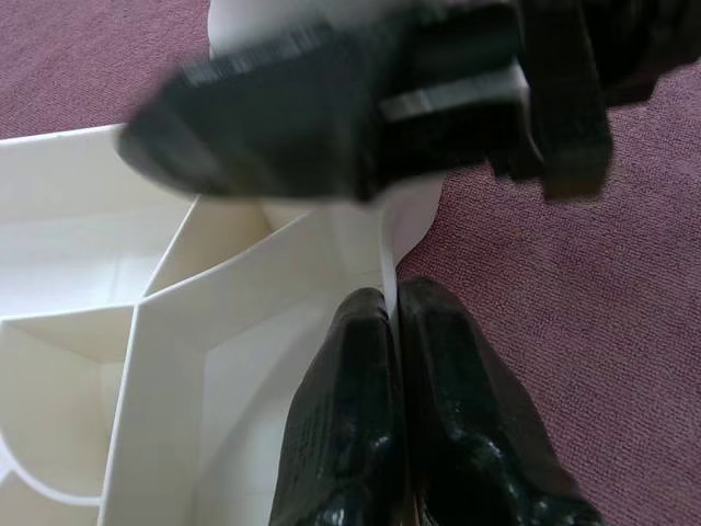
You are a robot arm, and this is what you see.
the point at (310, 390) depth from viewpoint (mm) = 67
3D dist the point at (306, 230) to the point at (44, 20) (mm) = 269
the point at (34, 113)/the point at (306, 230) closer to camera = point at (306, 230)
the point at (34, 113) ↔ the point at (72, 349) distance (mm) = 154
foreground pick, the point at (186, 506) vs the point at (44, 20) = point at (186, 506)
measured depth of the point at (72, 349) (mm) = 139
